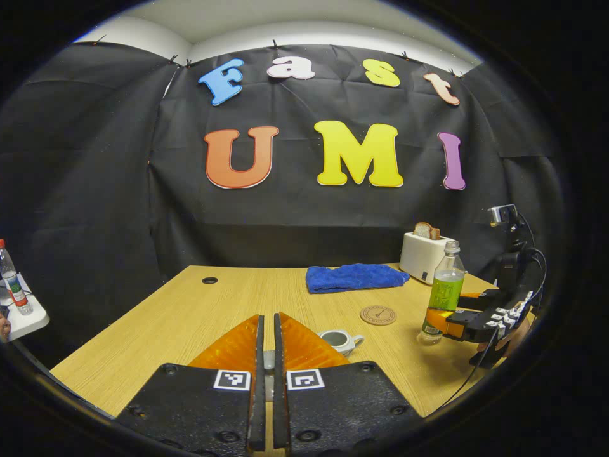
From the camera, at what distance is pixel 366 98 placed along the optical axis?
706mm

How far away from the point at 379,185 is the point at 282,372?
77.4 centimetres

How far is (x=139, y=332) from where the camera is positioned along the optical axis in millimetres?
240

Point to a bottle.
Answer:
(446, 289)

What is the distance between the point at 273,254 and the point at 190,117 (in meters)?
0.800

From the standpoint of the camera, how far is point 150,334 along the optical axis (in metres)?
0.250

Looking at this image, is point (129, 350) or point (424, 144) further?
point (424, 144)

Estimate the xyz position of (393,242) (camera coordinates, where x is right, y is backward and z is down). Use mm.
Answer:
(365, -767, 62)

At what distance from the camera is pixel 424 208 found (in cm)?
74.4

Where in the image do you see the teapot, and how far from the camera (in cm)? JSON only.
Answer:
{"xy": [340, 341], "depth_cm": 26.8}

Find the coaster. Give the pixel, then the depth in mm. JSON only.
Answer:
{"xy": [378, 315], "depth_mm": 412}

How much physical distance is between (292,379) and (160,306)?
0.472m

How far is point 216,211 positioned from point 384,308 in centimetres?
67.5

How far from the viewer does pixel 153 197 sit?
673 mm

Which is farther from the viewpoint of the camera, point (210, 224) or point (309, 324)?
point (210, 224)

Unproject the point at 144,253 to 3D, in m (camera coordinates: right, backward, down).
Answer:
(-0.643, -0.630, 0.115)

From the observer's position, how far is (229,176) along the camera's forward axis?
72.1 cm

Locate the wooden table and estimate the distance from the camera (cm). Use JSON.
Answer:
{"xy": [178, 317], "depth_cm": 33.7}

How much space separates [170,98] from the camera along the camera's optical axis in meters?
0.658

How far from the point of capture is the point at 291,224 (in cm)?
73.0

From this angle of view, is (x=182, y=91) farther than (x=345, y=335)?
Yes
